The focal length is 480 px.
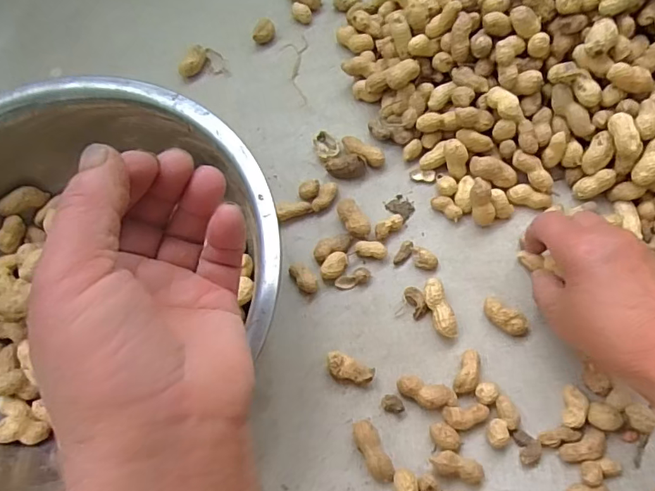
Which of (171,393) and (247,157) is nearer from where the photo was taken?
(171,393)

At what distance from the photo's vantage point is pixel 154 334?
0.145m

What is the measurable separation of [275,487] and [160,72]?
34.9 cm

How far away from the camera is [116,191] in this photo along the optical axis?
164mm

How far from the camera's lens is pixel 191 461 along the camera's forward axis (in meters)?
0.137

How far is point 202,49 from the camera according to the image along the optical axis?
429mm

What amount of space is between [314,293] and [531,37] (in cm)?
24.7

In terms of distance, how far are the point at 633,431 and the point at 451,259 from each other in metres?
0.158

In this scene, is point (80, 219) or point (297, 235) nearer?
point (80, 219)

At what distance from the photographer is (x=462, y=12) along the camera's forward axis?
1.184ft

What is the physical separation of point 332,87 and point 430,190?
12.8 centimetres

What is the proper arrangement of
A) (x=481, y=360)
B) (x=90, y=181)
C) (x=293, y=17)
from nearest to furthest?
1. (x=90, y=181)
2. (x=481, y=360)
3. (x=293, y=17)

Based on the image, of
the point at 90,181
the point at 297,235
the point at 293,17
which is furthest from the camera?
the point at 293,17

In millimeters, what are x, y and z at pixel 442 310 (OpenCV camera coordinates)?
(79, 45, 334)

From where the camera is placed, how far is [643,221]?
0.358 meters

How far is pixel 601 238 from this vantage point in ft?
0.915

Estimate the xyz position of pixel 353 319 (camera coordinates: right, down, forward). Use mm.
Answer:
(19, 53, 347)

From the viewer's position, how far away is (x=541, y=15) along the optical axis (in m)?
0.358

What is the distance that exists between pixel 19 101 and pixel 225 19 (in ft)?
0.679

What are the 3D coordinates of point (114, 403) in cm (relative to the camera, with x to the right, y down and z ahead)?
(-5.7, 4.3, 13.0)

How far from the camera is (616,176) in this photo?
35.5 centimetres

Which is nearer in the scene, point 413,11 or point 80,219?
point 80,219

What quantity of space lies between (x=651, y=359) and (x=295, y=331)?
211 millimetres
